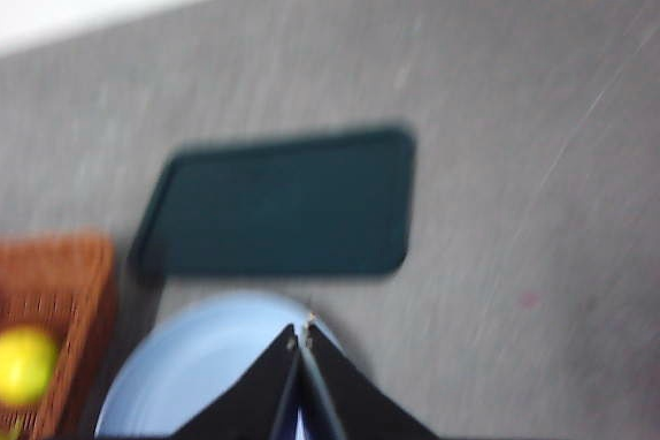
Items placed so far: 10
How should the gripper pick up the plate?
Grip the rim gently and keep it level

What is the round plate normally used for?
Serving or holding food

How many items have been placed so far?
So far, 10 items have been placed.

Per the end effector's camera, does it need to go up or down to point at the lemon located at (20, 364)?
down

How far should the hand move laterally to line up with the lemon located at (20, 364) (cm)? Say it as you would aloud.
left: twenty-three centimetres

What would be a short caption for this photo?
Blurry gripper view of a grey tabletop

